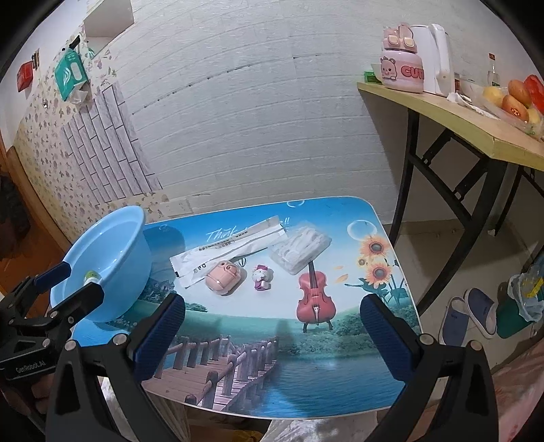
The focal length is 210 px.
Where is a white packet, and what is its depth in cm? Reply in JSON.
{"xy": [191, 264], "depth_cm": 29.9}
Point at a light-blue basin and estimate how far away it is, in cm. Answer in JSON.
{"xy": [114, 249], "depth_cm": 36.3}
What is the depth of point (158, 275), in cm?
32.1
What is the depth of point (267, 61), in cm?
51.0
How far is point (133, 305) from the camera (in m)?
0.277
